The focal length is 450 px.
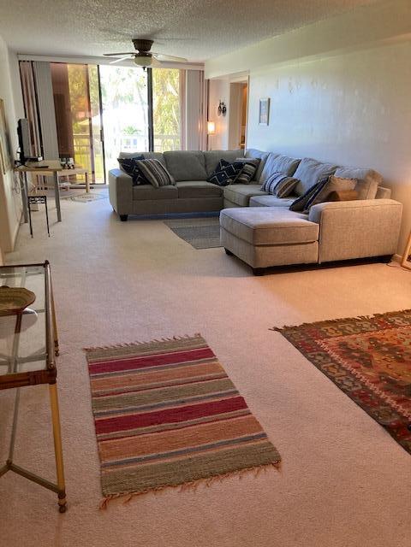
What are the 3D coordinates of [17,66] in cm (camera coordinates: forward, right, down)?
(784, -327, -361)

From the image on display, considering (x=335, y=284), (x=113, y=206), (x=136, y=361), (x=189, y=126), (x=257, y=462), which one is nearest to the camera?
(x=257, y=462)

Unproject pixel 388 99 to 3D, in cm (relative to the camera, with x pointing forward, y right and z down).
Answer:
(427, 173, -165)

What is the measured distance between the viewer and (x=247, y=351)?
2684 millimetres

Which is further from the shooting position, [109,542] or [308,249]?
[308,249]

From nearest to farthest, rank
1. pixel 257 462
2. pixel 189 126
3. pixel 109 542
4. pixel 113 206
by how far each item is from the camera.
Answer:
1. pixel 109 542
2. pixel 257 462
3. pixel 113 206
4. pixel 189 126

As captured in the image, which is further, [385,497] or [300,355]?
[300,355]

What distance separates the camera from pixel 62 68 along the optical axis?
325 inches

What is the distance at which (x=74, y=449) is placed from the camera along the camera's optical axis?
189cm

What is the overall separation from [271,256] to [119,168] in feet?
10.5

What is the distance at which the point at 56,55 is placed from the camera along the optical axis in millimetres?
7891

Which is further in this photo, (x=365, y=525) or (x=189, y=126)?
(x=189, y=126)

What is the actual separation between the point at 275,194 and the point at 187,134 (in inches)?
169

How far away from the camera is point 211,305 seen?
10.9 ft

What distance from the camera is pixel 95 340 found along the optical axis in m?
2.78

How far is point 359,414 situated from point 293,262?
81.3 inches

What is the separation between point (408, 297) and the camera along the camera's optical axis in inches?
139

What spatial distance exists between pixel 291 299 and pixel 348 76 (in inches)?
110

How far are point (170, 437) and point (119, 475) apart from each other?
0.95 feet

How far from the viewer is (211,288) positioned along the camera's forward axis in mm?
3650

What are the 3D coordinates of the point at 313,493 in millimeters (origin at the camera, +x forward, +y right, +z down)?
(1688, 406, 826)

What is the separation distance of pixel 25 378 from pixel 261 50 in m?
6.12

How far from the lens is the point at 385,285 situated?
3.79 m
